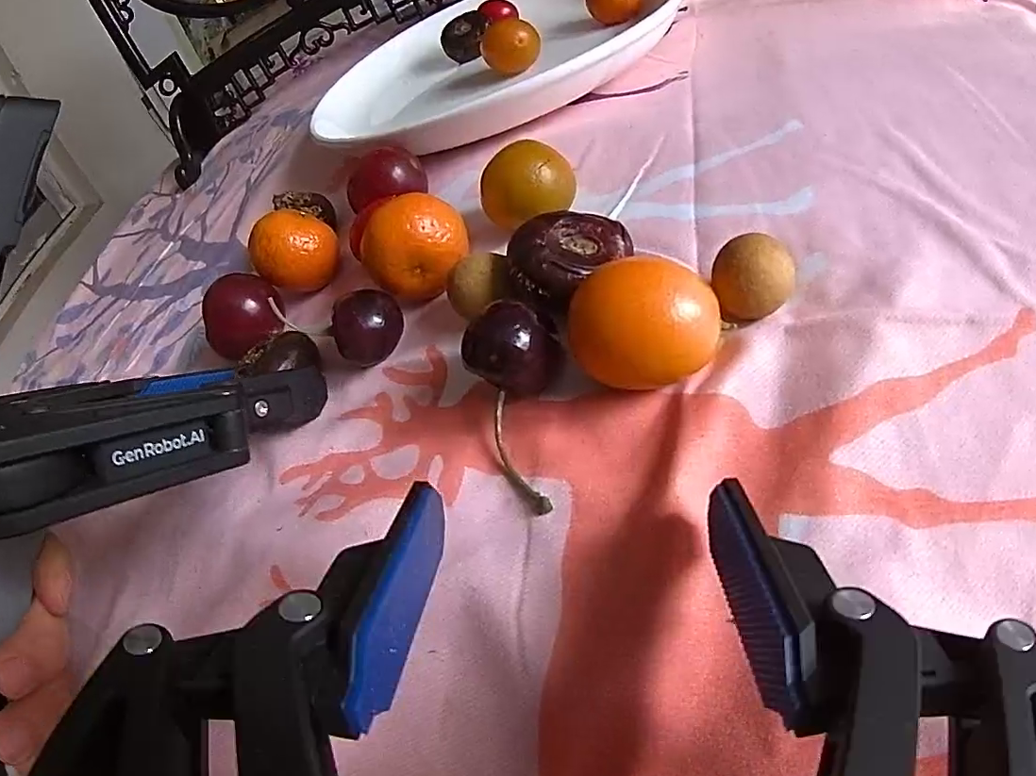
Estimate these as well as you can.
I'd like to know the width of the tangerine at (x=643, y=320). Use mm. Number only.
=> 40
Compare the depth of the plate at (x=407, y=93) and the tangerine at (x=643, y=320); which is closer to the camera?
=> tangerine
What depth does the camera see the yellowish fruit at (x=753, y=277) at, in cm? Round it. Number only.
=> 15
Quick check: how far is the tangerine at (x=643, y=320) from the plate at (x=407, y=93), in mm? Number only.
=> 326
